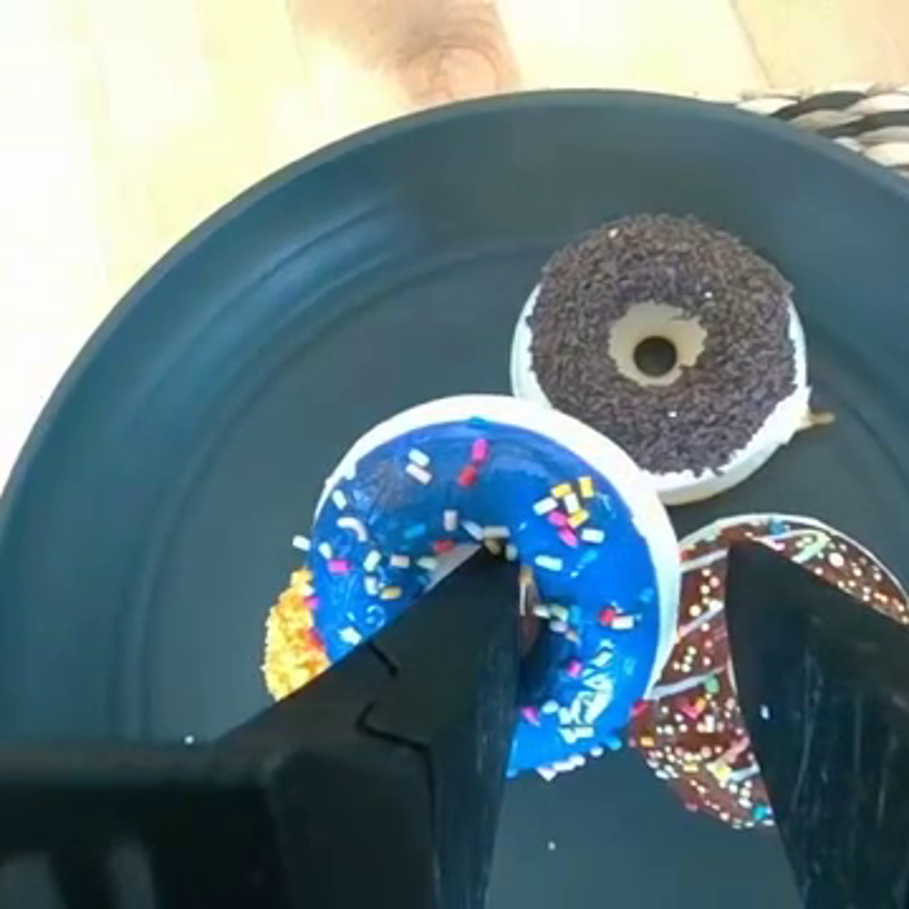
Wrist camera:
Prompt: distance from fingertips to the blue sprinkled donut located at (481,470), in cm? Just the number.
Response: 2.9

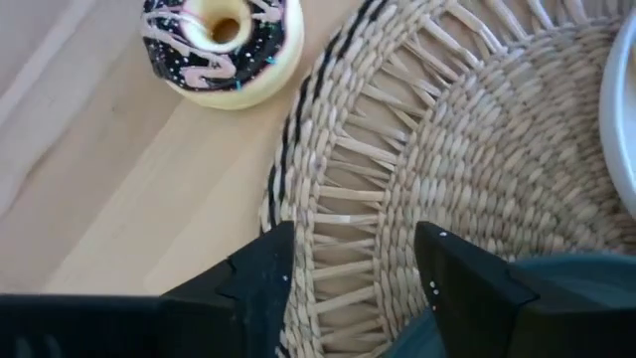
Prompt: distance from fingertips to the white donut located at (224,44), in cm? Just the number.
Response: 12.5

